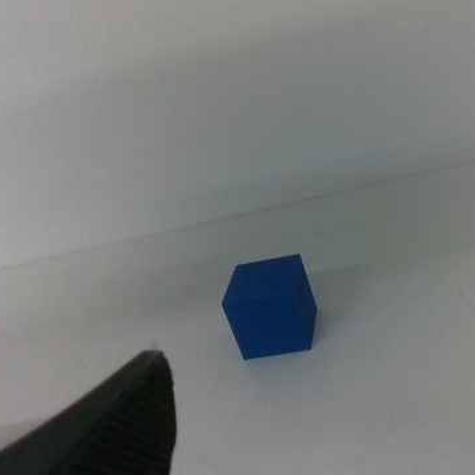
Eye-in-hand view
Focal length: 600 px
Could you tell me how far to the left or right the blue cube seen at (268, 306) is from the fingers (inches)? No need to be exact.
2 inches to the left

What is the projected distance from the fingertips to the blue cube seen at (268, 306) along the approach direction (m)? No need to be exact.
around 0.26 metres

